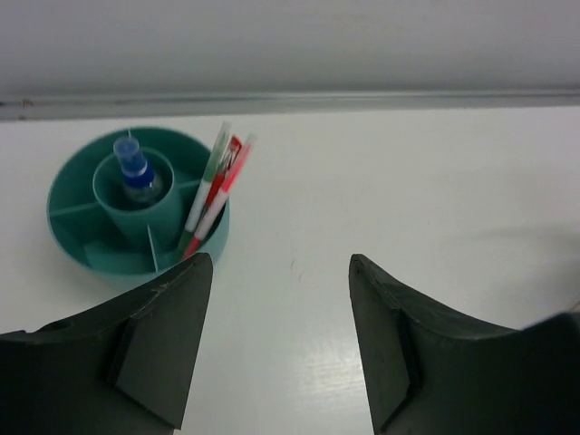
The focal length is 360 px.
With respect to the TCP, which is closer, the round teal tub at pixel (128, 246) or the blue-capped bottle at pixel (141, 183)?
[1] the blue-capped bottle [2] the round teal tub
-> [1] the blue-capped bottle
